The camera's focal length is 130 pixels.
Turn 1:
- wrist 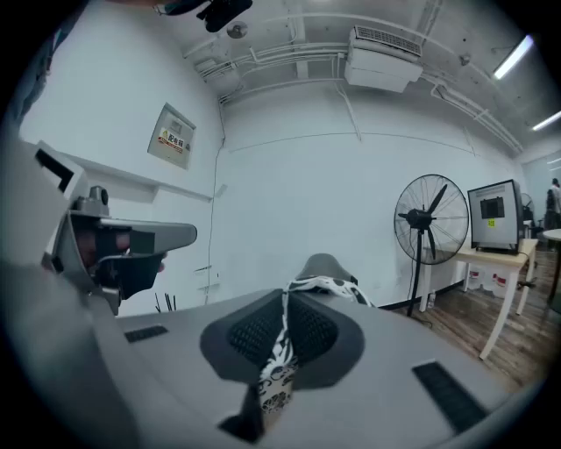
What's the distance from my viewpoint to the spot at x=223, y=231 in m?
About 1.56 m from the camera.
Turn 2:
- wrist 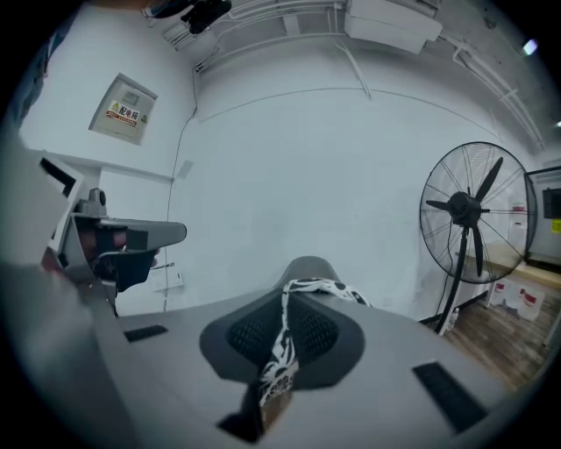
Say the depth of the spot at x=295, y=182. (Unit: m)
Roughly 0.92 m.
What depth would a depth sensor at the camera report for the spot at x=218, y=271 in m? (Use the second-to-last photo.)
The depth is 1.53 m.
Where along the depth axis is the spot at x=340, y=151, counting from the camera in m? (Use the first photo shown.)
About 1.37 m.
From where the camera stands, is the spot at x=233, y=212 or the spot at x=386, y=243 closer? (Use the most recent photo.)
It looks like the spot at x=386, y=243 is nearer.
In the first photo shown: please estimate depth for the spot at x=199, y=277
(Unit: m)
About 1.24 m.
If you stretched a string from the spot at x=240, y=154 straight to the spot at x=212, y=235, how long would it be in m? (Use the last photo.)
~0.73 m
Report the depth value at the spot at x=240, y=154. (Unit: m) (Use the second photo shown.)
1.00 m, roughly.
